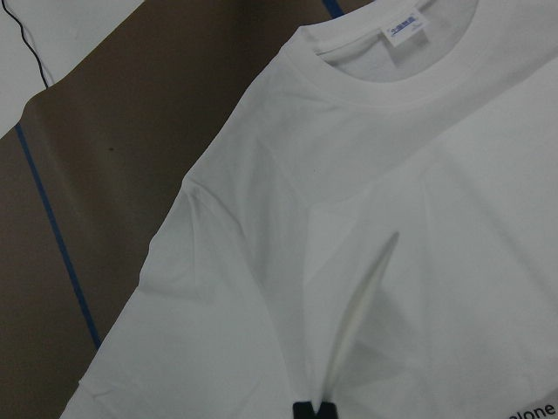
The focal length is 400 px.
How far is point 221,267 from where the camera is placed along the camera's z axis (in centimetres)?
39.1

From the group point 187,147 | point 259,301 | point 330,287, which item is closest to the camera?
point 330,287

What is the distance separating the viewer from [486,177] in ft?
0.985

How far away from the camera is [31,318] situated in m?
0.499

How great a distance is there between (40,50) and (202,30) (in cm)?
40.8

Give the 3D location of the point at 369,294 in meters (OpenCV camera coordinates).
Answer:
(0.045, 0.043, 0.202)

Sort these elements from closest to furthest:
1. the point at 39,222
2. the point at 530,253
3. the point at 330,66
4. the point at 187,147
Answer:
the point at 530,253, the point at 330,66, the point at 187,147, the point at 39,222

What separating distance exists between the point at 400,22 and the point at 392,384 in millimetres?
280

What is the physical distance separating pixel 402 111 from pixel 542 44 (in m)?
0.105

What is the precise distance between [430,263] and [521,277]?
0.205ft

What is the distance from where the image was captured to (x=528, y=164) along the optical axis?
0.949ft

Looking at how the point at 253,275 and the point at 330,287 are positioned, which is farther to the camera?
the point at 253,275

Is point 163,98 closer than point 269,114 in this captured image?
No

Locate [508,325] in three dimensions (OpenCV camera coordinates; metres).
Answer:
(0.166, 0.085, 0.291)

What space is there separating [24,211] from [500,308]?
0.533 metres

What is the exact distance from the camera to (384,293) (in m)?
0.314

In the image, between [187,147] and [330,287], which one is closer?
[330,287]

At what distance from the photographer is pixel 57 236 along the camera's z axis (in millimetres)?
484

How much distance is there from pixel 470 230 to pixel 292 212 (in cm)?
14.5

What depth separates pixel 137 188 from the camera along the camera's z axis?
436mm

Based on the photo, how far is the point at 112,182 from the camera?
1.478ft

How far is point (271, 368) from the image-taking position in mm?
366

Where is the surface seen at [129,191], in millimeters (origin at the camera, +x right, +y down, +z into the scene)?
(-164, -18, 440)
